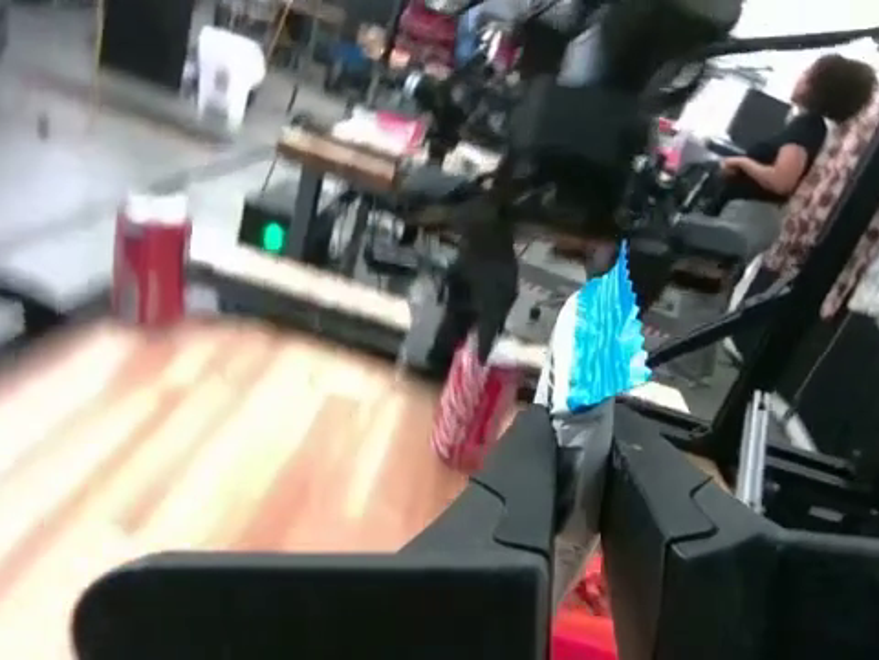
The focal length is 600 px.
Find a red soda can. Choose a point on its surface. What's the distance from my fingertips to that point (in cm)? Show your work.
Where the fingertips would meet: at (571, 438), depth ~ 11.0 cm
Red soda can: at (152, 228), depth ~ 56.6 cm
Forward = object depth - fingertip depth = 56.6 - 11.0 = 45.6 cm
Right of the fingertips ~ -35.9 cm
Down from the fingertips ~ -12.1 cm
Straight-line distance = sqrt(forward**2 + right**2 + down**2) = sqrt(45.6**2 + (-35.9)**2 + (-12.1)**2) = 59.3 cm
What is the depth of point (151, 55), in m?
4.593
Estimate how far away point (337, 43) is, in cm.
536.8
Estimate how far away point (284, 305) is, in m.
0.726
